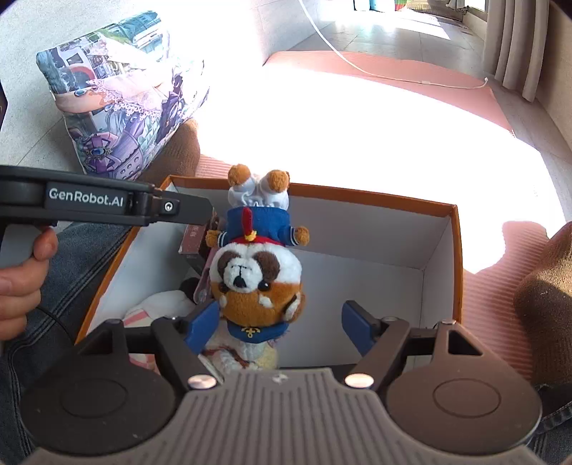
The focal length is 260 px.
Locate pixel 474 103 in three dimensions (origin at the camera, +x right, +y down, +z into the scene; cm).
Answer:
(48.8, -37.2, 48.8)

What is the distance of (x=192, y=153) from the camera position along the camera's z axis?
44.4cm

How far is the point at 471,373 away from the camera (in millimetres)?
53

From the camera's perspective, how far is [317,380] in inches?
2.32

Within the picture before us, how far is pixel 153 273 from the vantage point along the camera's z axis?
0.882ft

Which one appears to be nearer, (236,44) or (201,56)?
(201,56)

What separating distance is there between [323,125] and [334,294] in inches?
13.78

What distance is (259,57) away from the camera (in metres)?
0.693

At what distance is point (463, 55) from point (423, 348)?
1240mm

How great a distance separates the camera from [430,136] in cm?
42.9

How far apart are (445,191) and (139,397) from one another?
432 mm

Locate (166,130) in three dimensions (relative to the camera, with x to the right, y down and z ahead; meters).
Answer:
(-0.190, -0.195, 0.385)

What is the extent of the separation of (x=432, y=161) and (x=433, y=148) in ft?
0.142

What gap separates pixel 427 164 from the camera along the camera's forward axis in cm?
39.0

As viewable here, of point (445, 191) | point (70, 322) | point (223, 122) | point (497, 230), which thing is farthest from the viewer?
point (223, 122)

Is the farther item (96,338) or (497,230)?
(497,230)

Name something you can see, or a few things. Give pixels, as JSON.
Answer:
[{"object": "blue sailor jacket", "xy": [268, 224]}]

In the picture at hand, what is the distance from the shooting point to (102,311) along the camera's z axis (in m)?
0.211
